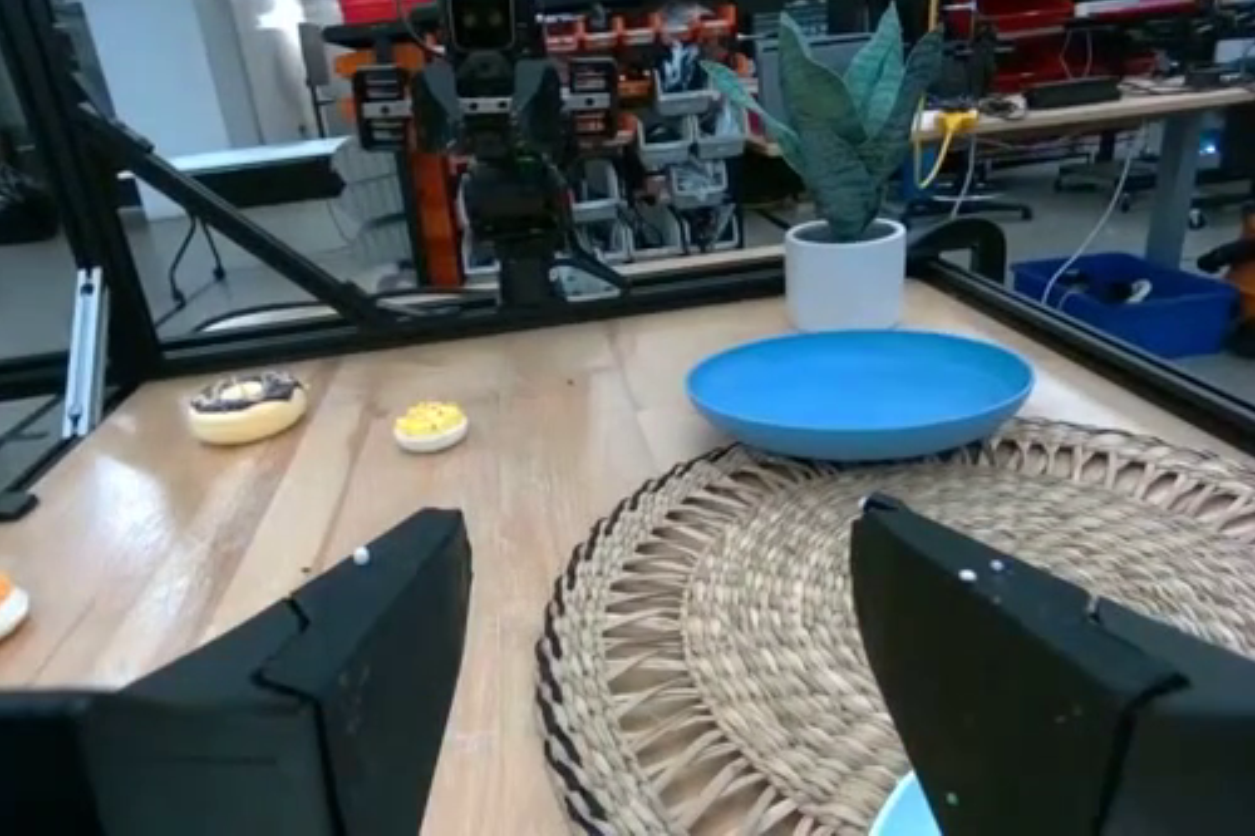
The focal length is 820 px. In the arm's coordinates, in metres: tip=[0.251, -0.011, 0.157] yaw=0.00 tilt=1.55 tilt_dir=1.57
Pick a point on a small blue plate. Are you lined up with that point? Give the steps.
Small blue plate: pixel (842, 395)
Going straight down, the gripper lands: below the image
Offset right in the image ~ 0.136 m
Offset up in the image ~ 0.384 m
Image right, in the arm's axes = (cos(yaw), sin(yaw)) = (cos(0.00), sin(0.00)) = (1.000, 0.000)
Image up, in the arm's axes = (-sin(yaw), cos(yaw)) = (0.000, 1.000)
Move = offset right * image right + offset up * image up = 0.136 * (1.000, 0.000) + 0.384 * (0.000, 1.000) = (0.136, 0.384) m
New position = tip + move = (0.251, -0.011) + (0.136, 0.384) = (0.387, 0.373) m
Distance to move = sqrt(0.136**2 + 0.384**2) = 0.407 m
Lined up (within 0.02 m)? 0.407 >= 0.02, so no
